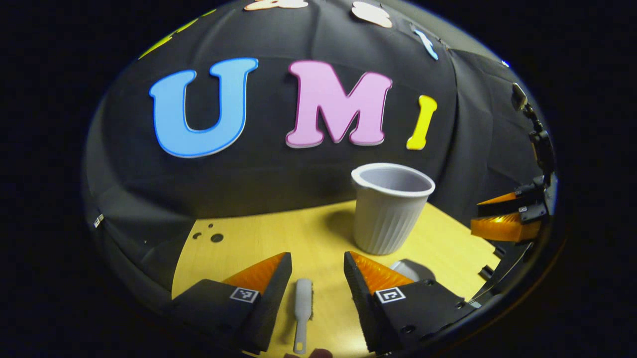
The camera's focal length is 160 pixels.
> How far is the spot at pixel (413,139) from where the picture was taken? Round it.
Approximately 21 inches.
> I want to know how far the spot at pixel (203,142) is from the camera. Round it.
Approximately 13 inches.
> Depth of the spot at pixel (316,228) from the viewer? Round it.
Approximately 20 inches.
> What is the depth value of the spot at pixel (437,217)? Round it.
Approximately 21 inches.
> Say the depth of the spot at pixel (291,203). Round it.
Approximately 22 inches.
> Check whether the distance from the camera to the spot at pixel (259,195) is below 48 inches. Return a boolean.
True
> Checking: how far is the spot at pixel (290,192) from my camera right now? Round it.
Approximately 21 inches.
> How much is the distance from the spot at pixel (290,192) to the spot at pixel (437,217)? Round it.
Approximately 24 inches.
